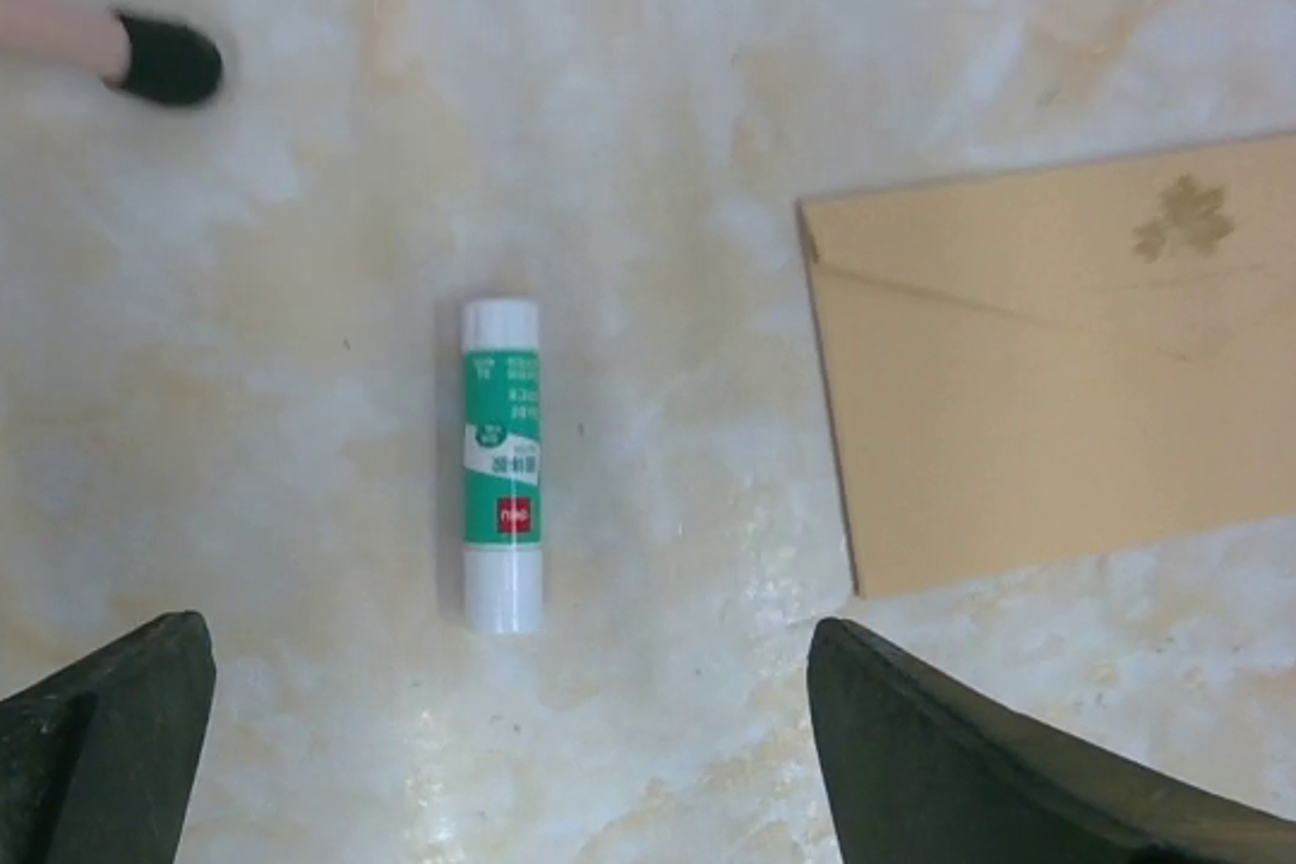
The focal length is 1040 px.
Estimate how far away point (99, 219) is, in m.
0.257
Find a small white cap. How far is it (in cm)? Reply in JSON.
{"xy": [502, 572], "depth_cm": 25.7}
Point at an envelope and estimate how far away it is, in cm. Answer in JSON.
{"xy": [1167, 346], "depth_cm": 29.9}
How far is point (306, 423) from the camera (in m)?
0.265
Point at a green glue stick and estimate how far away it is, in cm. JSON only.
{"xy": [502, 320], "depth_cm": 25.5}
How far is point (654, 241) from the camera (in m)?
0.277
